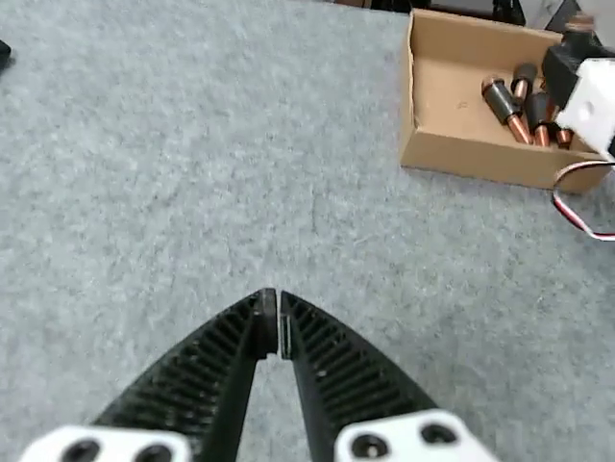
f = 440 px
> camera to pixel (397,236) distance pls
32.2 centimetres
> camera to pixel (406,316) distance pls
28.6 centimetres
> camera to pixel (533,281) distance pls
29.6 centimetres
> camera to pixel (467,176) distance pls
34.8 centimetres
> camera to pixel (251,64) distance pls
43.9 centimetres
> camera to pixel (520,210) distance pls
33.1 centimetres
